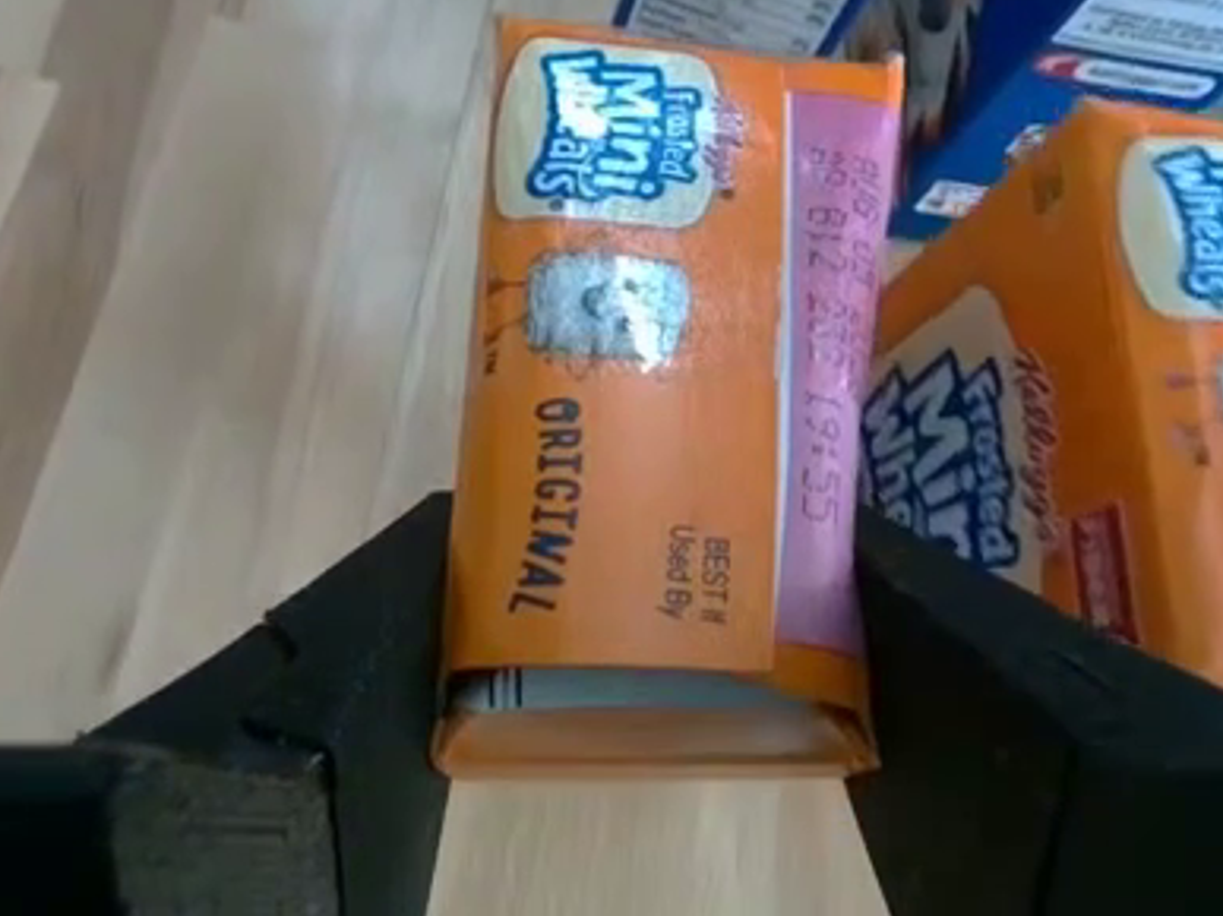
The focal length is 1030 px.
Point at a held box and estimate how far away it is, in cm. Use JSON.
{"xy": [662, 402], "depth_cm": 8.7}
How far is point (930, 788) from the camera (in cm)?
7.5
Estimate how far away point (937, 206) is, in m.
0.237
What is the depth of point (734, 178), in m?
0.097
